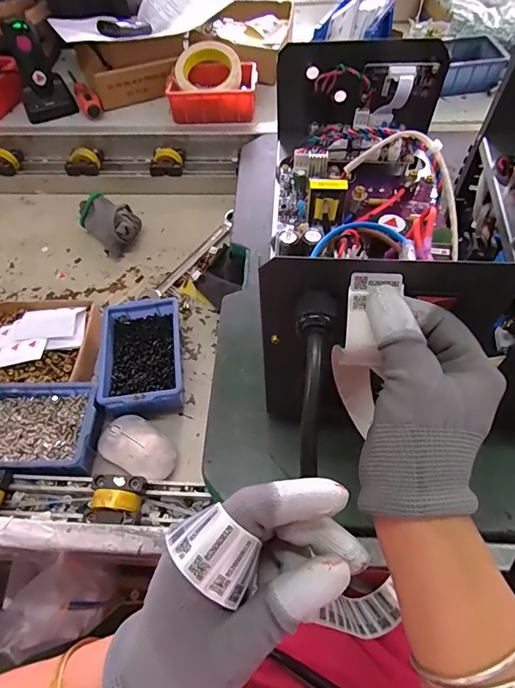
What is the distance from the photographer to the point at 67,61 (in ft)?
2.920

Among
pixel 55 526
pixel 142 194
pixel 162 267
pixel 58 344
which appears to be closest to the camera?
pixel 55 526

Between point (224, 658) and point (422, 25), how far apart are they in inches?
38.39

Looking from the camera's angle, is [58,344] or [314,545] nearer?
[314,545]

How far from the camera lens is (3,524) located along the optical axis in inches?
15.30

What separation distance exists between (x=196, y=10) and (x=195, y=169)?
38.6 centimetres

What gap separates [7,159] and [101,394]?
1.671ft

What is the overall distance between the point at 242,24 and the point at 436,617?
103.6 centimetres

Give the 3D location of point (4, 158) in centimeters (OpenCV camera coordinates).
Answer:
(-43.4, -31.8, 73.3)

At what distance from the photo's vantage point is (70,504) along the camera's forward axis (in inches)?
17.91

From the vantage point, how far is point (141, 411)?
51.6 centimetres

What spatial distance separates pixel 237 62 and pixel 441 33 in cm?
38.1

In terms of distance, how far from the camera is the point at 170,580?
0.611 feet

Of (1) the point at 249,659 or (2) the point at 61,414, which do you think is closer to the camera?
(1) the point at 249,659

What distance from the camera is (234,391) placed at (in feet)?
1.451

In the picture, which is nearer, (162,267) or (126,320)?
(126,320)

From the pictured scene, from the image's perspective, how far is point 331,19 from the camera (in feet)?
2.408

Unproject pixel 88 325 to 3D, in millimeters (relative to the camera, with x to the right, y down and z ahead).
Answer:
(-223, -24, 565)

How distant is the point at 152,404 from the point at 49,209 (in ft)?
1.520

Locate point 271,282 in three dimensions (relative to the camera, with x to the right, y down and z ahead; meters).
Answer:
(0.009, -0.038, 0.265)

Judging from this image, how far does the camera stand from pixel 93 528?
0.383m

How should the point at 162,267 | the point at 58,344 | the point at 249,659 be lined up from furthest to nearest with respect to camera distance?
the point at 162,267, the point at 58,344, the point at 249,659

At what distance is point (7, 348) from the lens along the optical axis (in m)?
0.552
